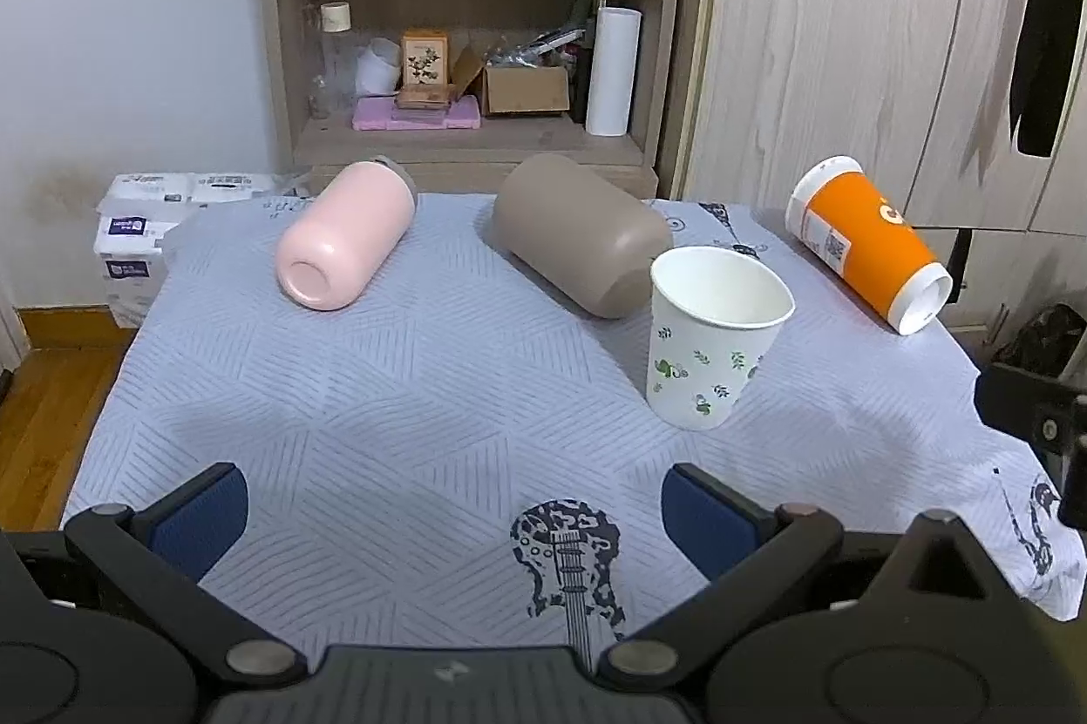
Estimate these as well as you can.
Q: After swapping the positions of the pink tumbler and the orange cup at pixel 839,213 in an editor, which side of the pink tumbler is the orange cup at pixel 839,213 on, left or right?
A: left
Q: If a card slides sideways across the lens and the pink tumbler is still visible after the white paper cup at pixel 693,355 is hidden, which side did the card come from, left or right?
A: right
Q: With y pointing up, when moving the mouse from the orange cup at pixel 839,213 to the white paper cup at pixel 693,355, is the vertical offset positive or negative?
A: negative
